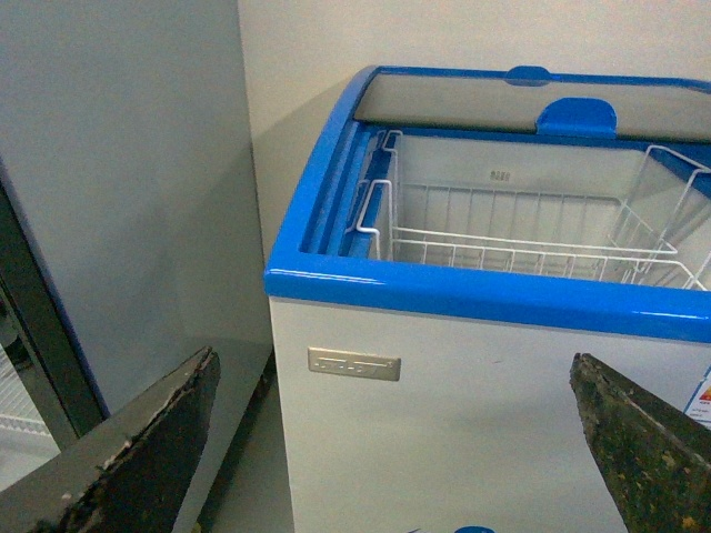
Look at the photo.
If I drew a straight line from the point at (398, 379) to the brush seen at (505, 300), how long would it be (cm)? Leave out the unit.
No brush visible.

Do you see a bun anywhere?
No.

From where this photo was taken, how far away is the fridge seen at (467, 301) (cm)? Leave out the unit.
28.6

